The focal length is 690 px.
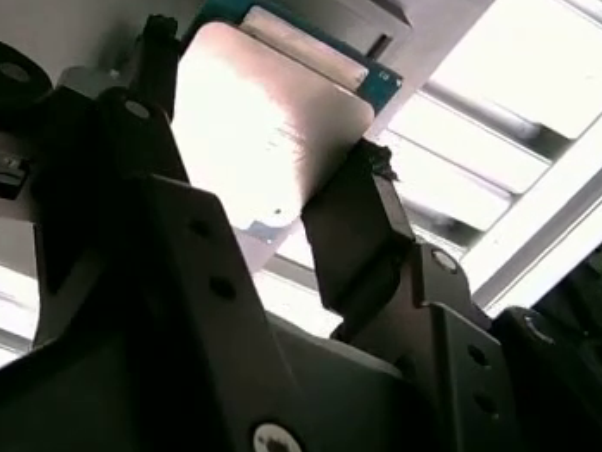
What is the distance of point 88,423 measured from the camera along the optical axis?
6.5 cm

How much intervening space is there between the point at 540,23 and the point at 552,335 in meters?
0.10

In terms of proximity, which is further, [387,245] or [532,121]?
[532,121]

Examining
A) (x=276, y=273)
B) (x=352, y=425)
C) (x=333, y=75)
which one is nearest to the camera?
(x=352, y=425)

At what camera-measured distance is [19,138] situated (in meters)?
0.10

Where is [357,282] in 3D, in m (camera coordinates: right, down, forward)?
(0.011, 0.010, 0.135)

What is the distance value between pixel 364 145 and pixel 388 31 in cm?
3.5

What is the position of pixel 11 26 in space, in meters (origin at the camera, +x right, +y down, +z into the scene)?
(-0.075, -0.052, 0.166)

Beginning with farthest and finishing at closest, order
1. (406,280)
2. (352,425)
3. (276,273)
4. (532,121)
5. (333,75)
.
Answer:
(276,273)
(532,121)
(333,75)
(406,280)
(352,425)

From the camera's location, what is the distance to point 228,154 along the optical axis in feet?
0.48

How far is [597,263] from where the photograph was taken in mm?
1333

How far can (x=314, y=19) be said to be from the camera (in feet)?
0.53

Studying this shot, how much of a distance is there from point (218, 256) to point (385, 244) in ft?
0.18

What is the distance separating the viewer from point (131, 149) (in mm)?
97

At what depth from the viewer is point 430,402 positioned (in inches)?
3.47

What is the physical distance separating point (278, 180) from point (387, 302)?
43mm

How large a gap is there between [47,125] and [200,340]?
1.93 inches

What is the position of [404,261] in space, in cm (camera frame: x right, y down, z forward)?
(1.8, 0.6, 12.6)

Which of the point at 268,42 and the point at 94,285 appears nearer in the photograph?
the point at 94,285

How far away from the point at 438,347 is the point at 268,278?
0.14 m

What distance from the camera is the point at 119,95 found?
10.8 centimetres

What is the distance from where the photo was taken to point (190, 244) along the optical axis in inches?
3.22

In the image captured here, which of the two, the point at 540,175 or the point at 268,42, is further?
the point at 540,175
